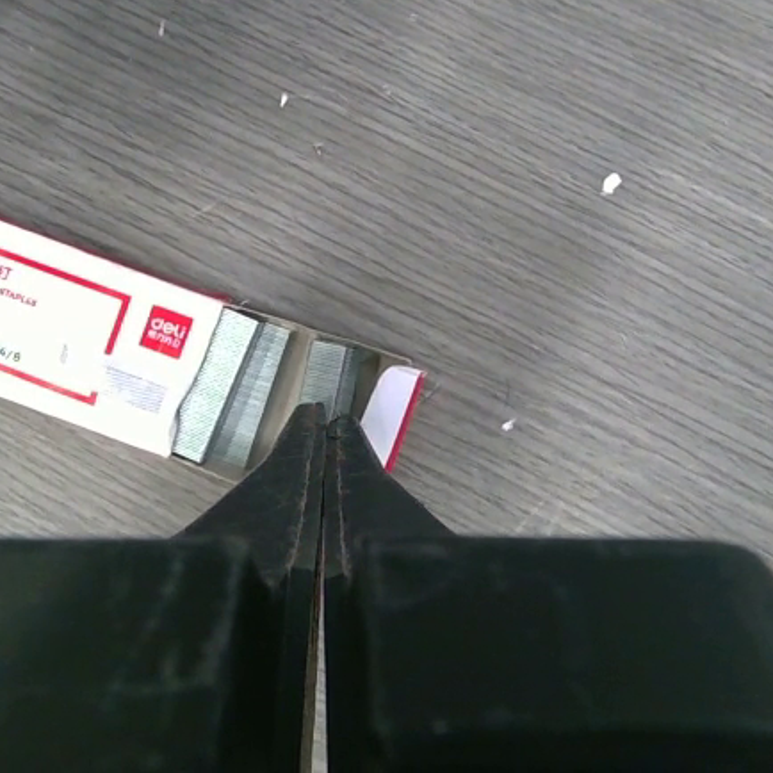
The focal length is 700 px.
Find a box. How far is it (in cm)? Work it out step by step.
Position in the image: (175, 371)
Edges: (133, 445), (188, 288)
Size in pixels = √((188 − 133)² + (445 − 288)²) = 166 px
Physical size ≈ 3.8 cm
Distance = focal length × physical size / size in pixels = 700 × 3.8 / 166 = 16.0 cm
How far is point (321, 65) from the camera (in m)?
0.167
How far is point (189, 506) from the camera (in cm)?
17.1
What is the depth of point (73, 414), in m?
0.159
